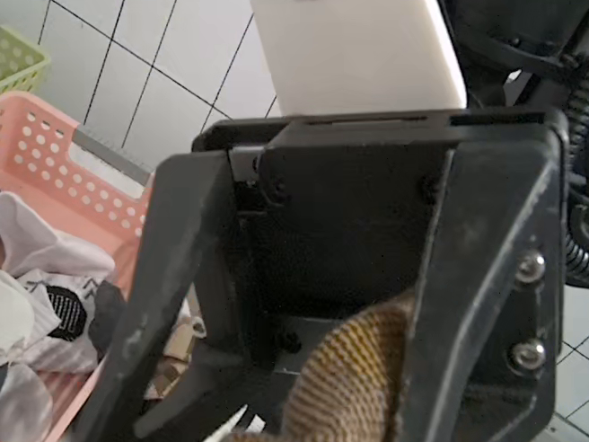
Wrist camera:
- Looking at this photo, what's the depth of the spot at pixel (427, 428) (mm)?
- Roughly 93 mm from the viewpoint.
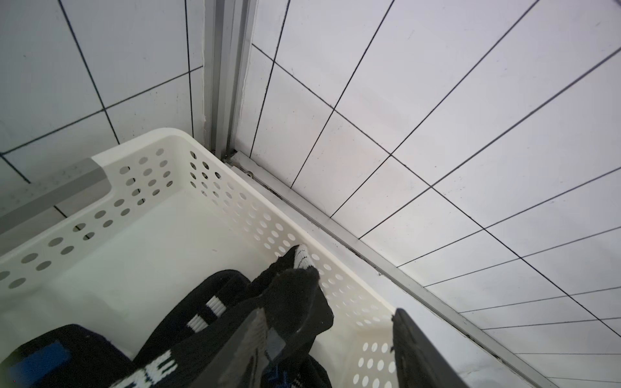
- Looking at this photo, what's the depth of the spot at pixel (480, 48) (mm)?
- Roughly 163 mm from the viewpoint.
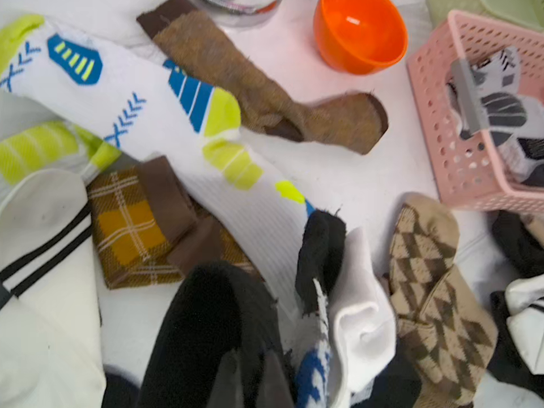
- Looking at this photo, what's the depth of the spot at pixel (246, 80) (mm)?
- Roughly 337 mm from the viewpoint.
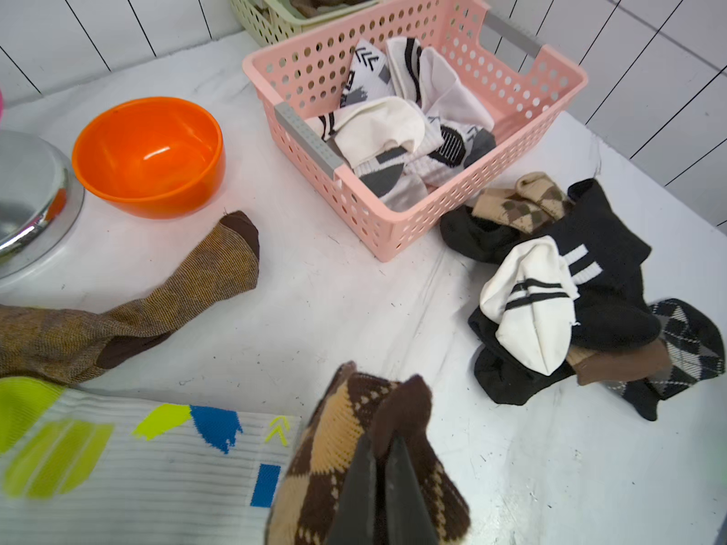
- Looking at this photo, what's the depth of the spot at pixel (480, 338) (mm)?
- Roughly 254 mm from the viewpoint.
